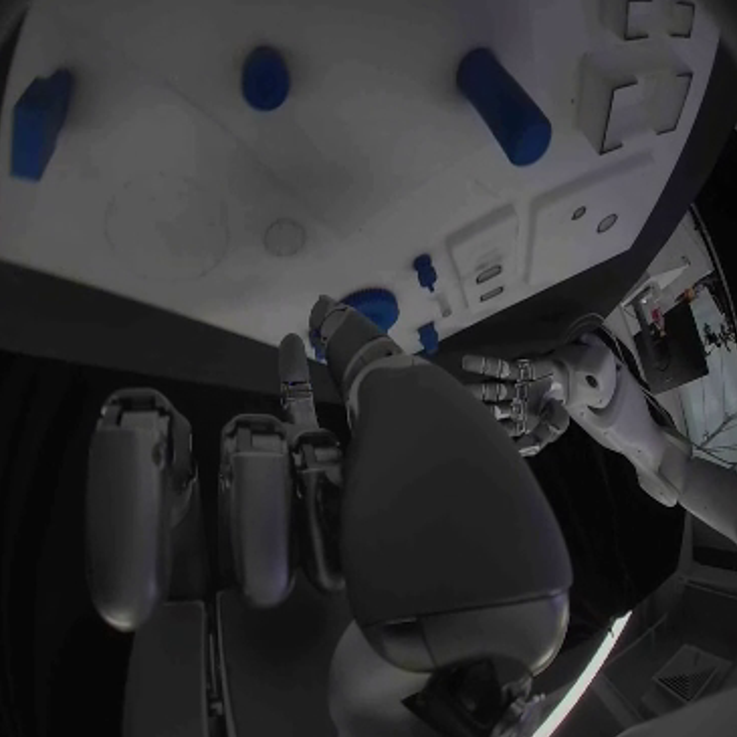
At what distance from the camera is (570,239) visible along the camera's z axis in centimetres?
20.4

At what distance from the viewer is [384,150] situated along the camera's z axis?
0.338ft

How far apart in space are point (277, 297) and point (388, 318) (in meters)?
0.10

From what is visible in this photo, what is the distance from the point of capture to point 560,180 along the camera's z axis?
0.494 feet

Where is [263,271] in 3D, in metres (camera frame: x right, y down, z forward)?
(-0.067, -0.051, 0.163)

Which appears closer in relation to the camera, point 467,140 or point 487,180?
point 467,140

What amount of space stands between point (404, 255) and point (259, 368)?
18.4 cm

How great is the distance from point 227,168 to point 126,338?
0.15 metres

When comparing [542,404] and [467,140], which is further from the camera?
[542,404]

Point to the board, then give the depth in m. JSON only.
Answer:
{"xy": [382, 156], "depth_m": 0.105}

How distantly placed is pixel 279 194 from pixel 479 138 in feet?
0.32

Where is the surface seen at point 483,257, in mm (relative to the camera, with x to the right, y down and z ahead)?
(92, -72, 201)

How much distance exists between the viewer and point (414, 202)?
0.495 ft

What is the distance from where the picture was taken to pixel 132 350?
17.7 centimetres

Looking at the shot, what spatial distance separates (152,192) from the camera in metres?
0.09

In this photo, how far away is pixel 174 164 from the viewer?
8.7 cm

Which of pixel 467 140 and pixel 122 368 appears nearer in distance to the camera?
pixel 467 140

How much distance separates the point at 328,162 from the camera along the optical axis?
0.333 ft
